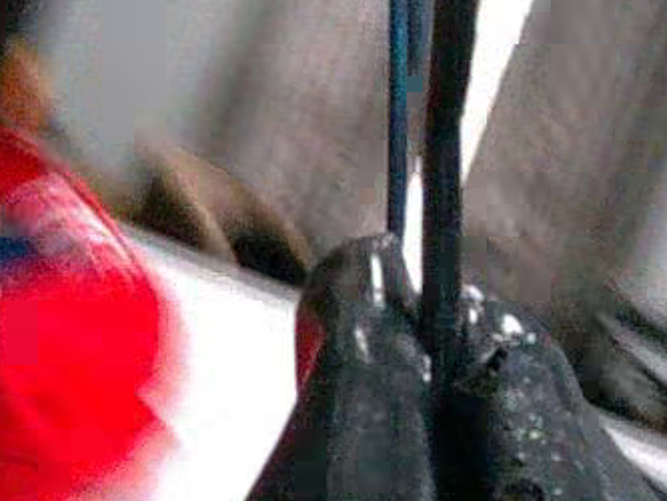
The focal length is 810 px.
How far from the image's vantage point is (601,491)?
61 millimetres

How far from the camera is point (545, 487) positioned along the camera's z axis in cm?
6.1

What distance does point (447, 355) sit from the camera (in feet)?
0.258

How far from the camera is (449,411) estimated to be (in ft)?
0.237

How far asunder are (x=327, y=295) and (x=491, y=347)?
0.018 metres

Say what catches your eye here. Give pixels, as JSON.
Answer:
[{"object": "thin dark hanger", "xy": [419, 29]}]

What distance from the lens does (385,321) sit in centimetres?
7.9

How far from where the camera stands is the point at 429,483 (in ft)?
0.205

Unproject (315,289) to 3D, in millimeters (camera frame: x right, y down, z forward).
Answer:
(-2, 4, 89)

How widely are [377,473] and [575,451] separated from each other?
0.017 meters

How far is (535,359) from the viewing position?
76mm

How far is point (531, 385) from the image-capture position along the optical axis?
0.072 metres

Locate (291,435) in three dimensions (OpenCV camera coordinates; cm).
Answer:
(-0.3, 1.5, 6.6)
